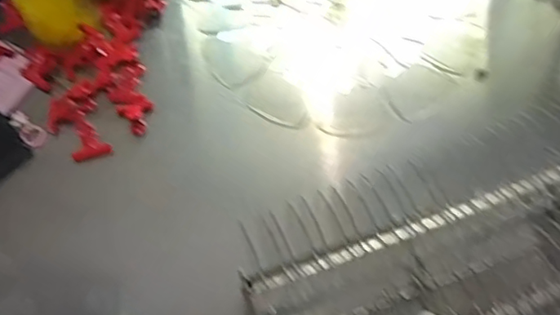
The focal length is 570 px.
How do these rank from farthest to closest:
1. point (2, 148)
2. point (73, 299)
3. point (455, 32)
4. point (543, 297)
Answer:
point (455, 32)
point (2, 148)
point (73, 299)
point (543, 297)

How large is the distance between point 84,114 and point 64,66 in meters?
0.067

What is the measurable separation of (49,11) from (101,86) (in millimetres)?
94

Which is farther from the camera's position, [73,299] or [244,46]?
[244,46]

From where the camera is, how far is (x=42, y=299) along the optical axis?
0.519 m

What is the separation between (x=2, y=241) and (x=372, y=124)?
0.386 m

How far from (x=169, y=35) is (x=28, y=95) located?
17.0 centimetres

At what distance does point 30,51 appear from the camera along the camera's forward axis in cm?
64.4

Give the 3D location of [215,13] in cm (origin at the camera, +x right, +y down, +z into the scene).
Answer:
(-7.7, -17.0, 67.8)

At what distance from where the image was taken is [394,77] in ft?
2.039

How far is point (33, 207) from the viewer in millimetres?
564

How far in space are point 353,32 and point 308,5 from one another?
0.202 feet

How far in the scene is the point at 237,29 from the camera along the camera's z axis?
0.672m

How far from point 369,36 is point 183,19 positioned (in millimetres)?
217

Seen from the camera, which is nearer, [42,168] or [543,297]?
[543,297]

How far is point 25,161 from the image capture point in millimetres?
584

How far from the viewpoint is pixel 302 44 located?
66.1 cm

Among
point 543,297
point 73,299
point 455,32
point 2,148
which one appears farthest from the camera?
point 455,32

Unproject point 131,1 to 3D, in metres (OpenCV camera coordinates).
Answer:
(-0.170, -0.180, 0.657)

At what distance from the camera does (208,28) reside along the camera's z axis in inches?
26.48

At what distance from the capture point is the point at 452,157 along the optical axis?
0.594m

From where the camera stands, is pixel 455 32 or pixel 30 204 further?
pixel 455 32

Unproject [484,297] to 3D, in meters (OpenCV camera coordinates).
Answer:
(0.175, 0.120, 0.495)
